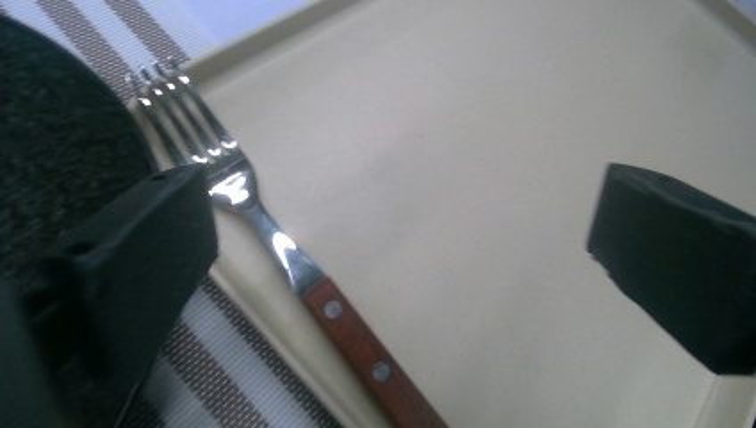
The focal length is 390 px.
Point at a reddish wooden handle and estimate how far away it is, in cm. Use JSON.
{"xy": [405, 405], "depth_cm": 13.7}
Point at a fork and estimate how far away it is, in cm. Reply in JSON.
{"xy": [179, 115], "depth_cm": 15.9}
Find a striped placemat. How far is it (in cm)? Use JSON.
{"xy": [221, 382], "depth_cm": 13.3}
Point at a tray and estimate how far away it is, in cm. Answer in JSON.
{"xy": [432, 120], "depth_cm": 18.8}
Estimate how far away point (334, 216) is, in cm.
15.9
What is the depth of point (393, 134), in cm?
18.0
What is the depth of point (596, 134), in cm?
21.4
